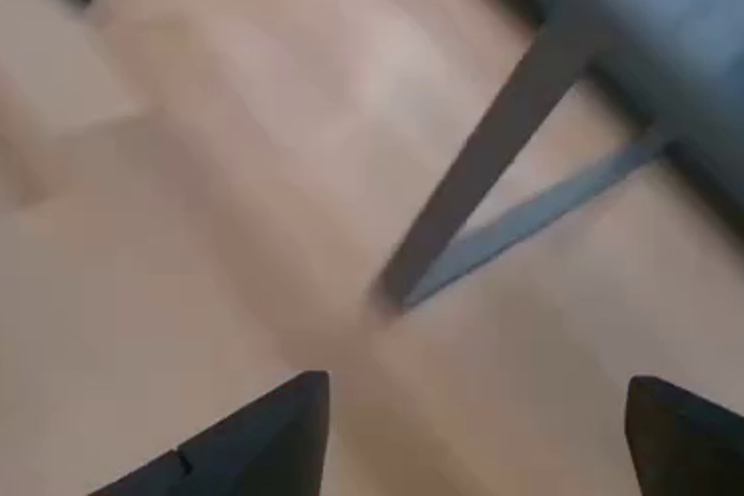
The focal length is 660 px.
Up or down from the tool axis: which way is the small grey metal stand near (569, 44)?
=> Up.
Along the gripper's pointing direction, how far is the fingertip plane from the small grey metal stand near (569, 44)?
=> Approximately 7.1cm.
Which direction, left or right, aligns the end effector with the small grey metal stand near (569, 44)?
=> Right.
